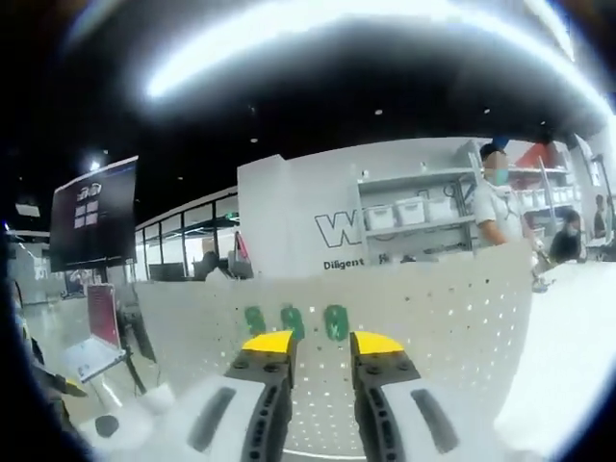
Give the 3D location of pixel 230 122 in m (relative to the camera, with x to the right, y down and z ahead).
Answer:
(-1.038, -1.321, 1.934)

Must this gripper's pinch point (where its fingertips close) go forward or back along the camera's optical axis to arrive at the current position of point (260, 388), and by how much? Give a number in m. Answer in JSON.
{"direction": "back", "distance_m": 0.078}

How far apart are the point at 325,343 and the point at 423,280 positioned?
0.127m

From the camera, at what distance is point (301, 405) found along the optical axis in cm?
21.5

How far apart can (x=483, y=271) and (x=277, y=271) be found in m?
2.635

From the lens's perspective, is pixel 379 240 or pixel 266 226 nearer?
pixel 379 240

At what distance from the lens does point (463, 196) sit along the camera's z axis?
2280 millimetres

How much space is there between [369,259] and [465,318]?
7.056 ft

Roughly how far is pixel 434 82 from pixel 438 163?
123.7cm

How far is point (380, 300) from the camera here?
0.652 ft

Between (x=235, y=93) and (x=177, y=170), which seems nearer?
(x=235, y=93)

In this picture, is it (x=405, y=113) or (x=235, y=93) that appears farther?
(x=405, y=113)

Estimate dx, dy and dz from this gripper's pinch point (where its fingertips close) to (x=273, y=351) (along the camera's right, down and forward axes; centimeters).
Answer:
(-3.1, -0.5, -5.1)

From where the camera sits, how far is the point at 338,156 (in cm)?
275.0

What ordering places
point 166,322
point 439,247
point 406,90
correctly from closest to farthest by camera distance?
point 166,322
point 406,90
point 439,247

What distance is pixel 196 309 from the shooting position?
0.253 meters

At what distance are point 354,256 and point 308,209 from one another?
35.53 inches

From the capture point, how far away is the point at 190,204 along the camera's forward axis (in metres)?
3.952

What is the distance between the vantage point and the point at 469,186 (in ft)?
7.333

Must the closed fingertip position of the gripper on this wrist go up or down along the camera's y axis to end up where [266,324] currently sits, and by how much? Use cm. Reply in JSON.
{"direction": "down", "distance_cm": 5.2}

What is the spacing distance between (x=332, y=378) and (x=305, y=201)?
106.64 inches

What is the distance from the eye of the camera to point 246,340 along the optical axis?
0.233 meters

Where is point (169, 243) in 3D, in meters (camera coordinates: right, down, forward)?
(-3.829, 0.191, 4.176)

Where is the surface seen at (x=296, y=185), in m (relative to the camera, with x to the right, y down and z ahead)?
(-0.331, -0.738, 2.863)

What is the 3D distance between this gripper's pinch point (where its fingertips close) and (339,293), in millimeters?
81

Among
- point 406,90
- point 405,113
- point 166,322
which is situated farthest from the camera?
point 405,113

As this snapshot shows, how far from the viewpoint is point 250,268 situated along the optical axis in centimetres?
273.6
